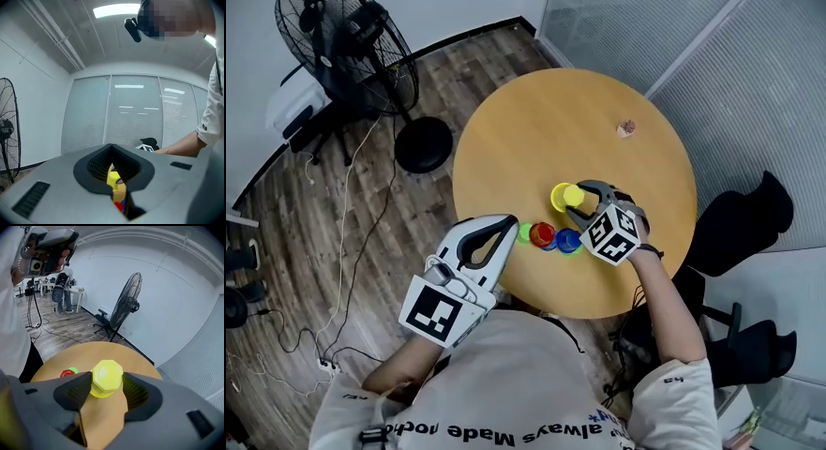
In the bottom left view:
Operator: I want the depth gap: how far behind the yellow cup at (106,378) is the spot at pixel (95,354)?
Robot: The offset in depth of the spot at pixel (95,354) relative to the yellow cup at (106,378) is 33 cm.
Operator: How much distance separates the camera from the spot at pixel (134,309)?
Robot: By my estimate, the spot at pixel (134,309) is 80 cm from the camera.
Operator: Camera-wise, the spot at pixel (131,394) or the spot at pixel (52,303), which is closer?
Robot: Out of the spot at pixel (131,394) and the spot at pixel (52,303), closest to the camera is the spot at pixel (131,394).
